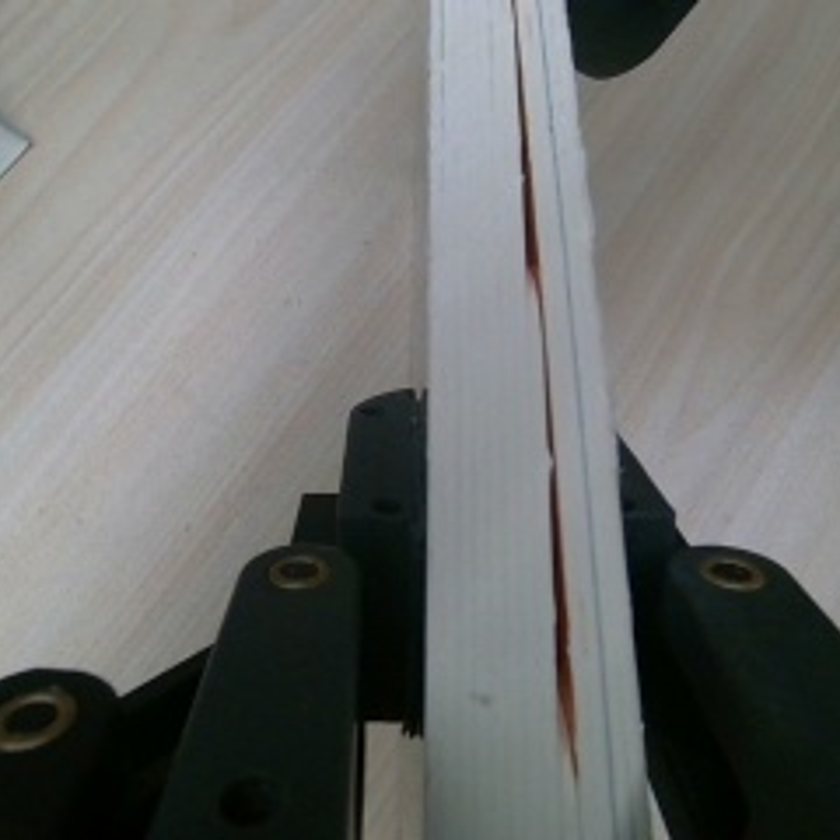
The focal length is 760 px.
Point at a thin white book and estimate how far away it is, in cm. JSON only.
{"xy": [537, 775], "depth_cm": 6.3}
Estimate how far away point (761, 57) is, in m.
0.235
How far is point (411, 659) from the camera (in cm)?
7.9
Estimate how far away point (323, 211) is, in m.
0.215
